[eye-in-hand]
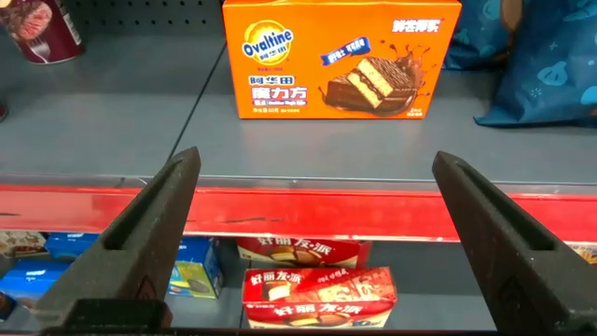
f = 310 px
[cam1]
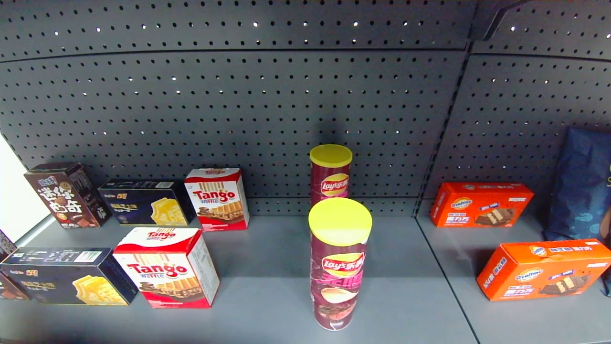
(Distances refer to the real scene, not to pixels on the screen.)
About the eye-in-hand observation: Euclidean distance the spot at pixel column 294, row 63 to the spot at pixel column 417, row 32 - 10.4 cm
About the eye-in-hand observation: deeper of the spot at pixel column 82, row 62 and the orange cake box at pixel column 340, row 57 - The spot at pixel column 82, row 62
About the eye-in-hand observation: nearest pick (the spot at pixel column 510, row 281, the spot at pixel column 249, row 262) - The spot at pixel column 510, row 281
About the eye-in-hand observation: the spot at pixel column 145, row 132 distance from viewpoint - 29.2 cm
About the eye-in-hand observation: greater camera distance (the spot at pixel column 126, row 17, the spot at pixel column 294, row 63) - The spot at pixel column 126, row 17
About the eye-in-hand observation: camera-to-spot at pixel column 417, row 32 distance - 24.4 cm
